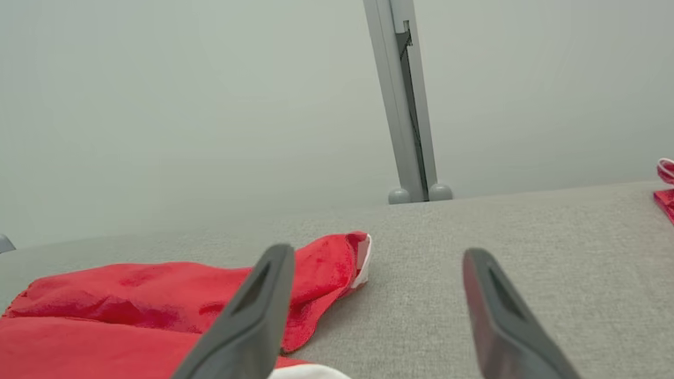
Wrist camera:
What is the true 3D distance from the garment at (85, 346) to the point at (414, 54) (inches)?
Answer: 22.1 in
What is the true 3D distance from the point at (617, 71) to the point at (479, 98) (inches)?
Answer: 7.6 in
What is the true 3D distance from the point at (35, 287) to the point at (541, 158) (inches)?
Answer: 25.9 in
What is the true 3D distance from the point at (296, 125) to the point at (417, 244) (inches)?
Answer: 17.3 in
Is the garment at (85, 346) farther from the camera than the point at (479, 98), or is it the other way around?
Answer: The point at (479, 98)
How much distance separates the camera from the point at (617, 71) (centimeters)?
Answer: 59.1 cm
